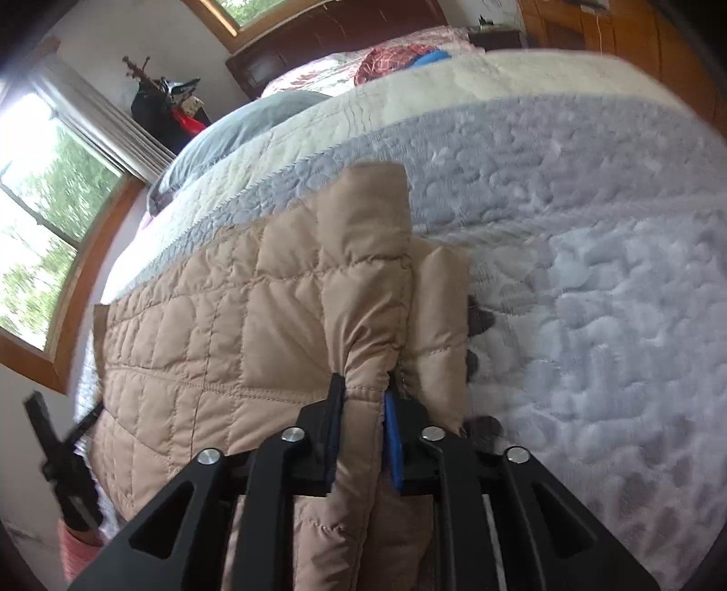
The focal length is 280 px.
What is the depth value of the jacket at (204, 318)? 161 millimetres.
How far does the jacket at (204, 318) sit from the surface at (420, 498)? 159 millimetres.
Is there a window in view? Yes, there is a window in view.
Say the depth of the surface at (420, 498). 81 millimetres.
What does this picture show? Black gripper jaws are at a tan quilted garment lying on a bed with a pale quilted cover.
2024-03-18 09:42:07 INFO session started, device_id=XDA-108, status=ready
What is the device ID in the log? The device ID is XDA-108.
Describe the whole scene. A tan padded garment lies on a grey and cream quilted bed cover, with black gripper jaws in the foreground. Behind it are a dark wooden headboard and some patterned and red fabric. Wood-framed windows on the left and at the top show green foliage outside.
